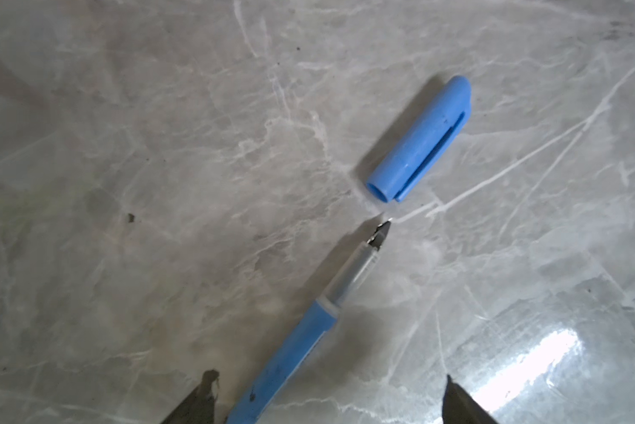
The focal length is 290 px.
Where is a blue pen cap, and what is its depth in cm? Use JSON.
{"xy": [436, 128], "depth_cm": 11.8}
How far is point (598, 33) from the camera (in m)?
0.133
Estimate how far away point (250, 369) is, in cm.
12.4
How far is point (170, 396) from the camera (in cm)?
12.3
